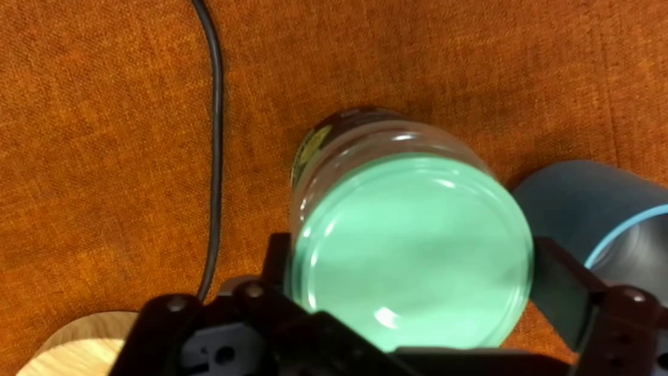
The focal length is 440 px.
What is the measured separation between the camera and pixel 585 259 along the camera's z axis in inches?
7.75

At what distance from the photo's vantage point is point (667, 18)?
0.826ft

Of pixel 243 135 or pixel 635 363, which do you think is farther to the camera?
pixel 243 135

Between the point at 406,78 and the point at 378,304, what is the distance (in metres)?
0.144

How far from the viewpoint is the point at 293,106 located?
251 millimetres

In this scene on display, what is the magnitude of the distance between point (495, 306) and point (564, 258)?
0.030m

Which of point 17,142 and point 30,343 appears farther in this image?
point 30,343

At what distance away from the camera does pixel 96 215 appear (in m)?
0.261

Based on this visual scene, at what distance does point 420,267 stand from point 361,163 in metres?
0.041

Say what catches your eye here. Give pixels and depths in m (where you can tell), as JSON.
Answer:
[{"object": "blue mug", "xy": [571, 201], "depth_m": 0.223}, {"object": "green lid", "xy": [415, 244], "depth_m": 0.150}, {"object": "glass container", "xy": [360, 139]}]

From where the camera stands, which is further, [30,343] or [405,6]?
[30,343]

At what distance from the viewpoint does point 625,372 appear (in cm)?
8.3

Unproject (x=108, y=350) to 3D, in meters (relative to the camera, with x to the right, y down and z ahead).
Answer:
(-0.131, 0.095, 0.255)

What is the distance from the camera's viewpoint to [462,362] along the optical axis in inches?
3.66

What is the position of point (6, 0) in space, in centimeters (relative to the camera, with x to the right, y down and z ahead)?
(-17.0, -9.7, 23.0)

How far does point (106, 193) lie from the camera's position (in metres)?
0.258

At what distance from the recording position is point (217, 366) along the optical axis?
4.41 inches

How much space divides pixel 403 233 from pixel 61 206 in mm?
213
